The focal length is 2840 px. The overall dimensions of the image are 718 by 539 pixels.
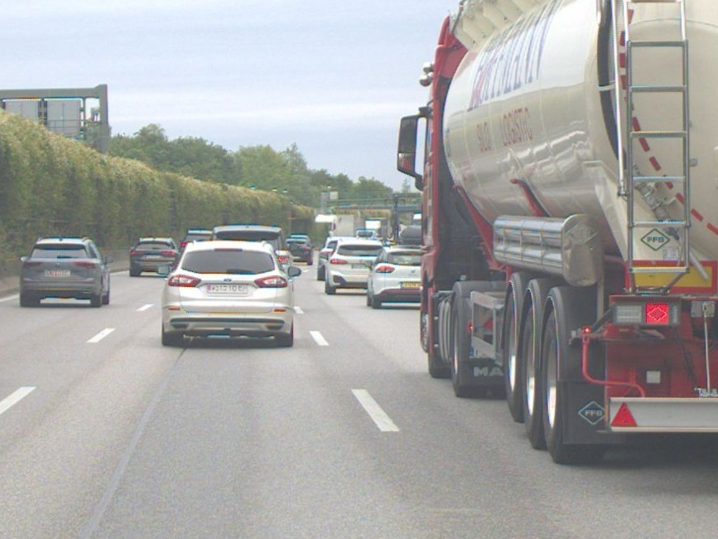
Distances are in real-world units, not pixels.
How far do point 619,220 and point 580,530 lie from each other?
9.79 ft

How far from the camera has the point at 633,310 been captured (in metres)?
17.4

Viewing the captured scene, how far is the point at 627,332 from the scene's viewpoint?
1749 cm

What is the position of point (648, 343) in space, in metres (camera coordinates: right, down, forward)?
(1.76, 0.45, 17.40)

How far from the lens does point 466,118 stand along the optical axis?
28.9 metres

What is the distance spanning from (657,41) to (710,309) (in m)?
1.51

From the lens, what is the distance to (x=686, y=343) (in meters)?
17.4

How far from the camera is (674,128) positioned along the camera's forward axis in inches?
617

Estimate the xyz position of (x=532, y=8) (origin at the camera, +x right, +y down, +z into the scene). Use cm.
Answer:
(146, -218, 2396)

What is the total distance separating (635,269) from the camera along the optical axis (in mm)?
17413

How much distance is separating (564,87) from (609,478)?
4688 millimetres

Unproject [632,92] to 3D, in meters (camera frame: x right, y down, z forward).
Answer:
(1.56, -1.00, 16.23)

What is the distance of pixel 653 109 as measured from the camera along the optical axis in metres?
16.1

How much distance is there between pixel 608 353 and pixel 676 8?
2602 millimetres

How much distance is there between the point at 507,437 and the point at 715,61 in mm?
6166

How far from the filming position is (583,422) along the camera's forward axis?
1882 centimetres

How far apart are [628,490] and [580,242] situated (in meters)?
2.24

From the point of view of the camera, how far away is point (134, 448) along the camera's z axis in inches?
775
